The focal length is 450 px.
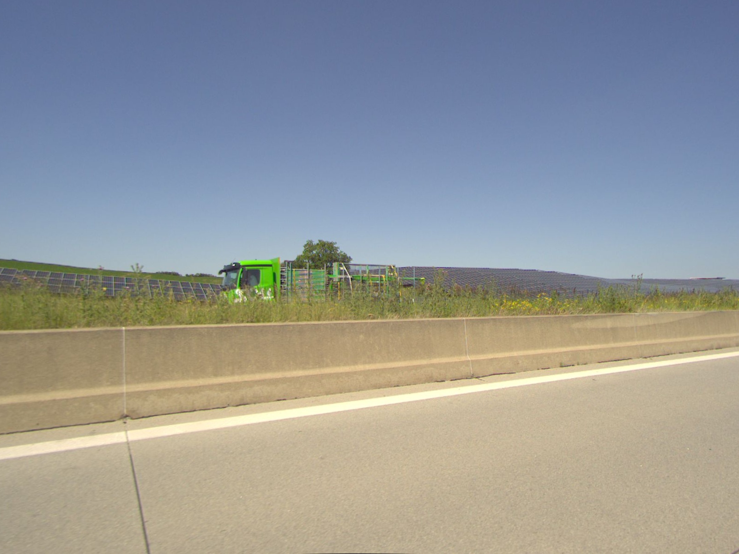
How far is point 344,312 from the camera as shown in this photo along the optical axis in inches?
274

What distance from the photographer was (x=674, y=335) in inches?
432

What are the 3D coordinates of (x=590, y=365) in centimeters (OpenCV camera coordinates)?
(398, 154, 829)

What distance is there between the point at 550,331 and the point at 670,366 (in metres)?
2.13

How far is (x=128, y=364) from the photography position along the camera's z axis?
490 cm

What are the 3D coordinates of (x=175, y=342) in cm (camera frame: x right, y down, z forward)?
(-223, 72, 518)

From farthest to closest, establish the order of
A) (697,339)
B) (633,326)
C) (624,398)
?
(697,339) → (633,326) → (624,398)

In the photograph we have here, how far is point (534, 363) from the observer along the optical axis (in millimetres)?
8227

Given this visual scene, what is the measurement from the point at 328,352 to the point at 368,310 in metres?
1.17

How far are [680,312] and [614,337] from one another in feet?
9.24

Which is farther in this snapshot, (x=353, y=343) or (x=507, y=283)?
(x=507, y=283)

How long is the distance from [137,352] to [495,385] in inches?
185

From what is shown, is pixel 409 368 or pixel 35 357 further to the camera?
pixel 409 368

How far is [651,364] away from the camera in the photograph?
850cm

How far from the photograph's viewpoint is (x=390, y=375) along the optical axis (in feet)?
21.3

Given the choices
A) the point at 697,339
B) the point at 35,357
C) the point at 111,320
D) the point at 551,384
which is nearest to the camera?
the point at 35,357

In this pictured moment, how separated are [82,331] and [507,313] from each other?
253 inches

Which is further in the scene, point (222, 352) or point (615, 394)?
point (615, 394)

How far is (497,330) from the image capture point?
26.0 feet

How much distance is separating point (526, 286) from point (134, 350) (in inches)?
388

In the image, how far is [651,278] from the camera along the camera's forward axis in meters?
15.2

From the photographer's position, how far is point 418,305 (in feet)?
28.2

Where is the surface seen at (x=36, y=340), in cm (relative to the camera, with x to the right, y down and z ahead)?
(-333, 61, 448)
